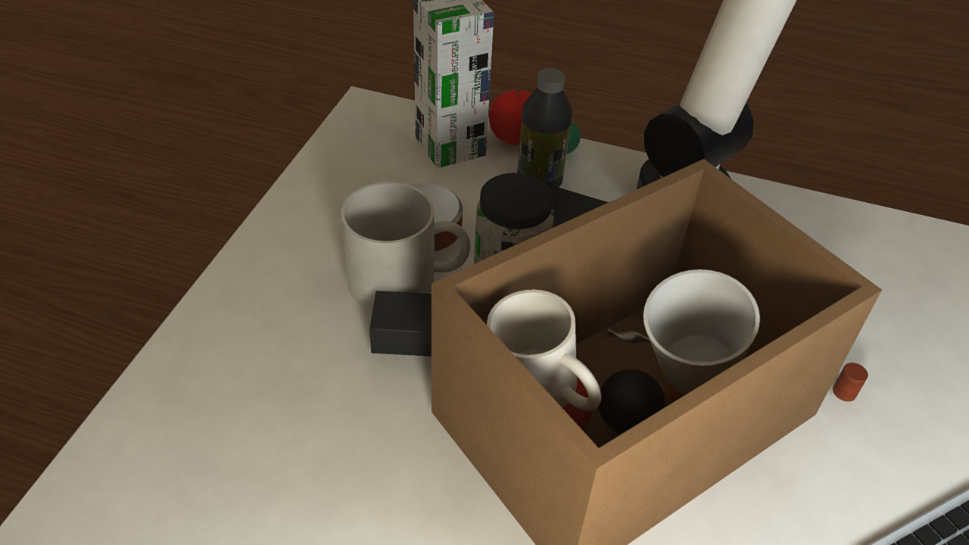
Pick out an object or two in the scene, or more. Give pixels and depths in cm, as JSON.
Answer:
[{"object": "box", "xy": [452, 78], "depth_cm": 97.2}, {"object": "mug", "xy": [541, 333], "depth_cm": 73.6}]

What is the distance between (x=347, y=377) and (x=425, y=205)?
0.187 m

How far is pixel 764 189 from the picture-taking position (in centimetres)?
105.2

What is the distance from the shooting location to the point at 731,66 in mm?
854

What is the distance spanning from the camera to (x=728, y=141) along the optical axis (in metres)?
0.934

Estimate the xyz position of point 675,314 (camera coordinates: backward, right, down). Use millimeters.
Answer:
(-749, 165, 36)

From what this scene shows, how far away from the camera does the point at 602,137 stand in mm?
2228

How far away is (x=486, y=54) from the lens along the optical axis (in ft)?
3.182

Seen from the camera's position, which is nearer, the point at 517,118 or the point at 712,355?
the point at 712,355

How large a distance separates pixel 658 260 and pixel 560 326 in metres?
0.186

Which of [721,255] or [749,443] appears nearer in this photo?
[749,443]

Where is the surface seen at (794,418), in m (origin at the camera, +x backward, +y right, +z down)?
(-0.781, 0.279, 0.132)

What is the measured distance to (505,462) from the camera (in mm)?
696

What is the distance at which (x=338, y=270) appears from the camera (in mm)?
923

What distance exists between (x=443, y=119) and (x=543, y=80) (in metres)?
0.132

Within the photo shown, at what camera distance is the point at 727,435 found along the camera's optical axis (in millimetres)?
693

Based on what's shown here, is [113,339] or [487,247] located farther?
[113,339]

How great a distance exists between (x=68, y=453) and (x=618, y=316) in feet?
1.715
